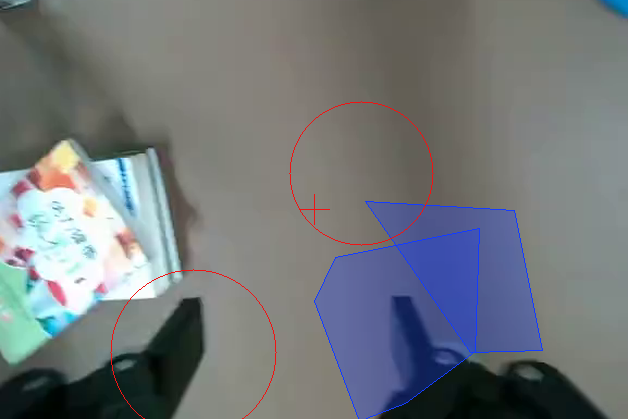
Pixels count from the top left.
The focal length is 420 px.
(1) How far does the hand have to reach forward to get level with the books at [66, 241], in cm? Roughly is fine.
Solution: 32 centimeters
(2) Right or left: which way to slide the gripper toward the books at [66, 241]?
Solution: left
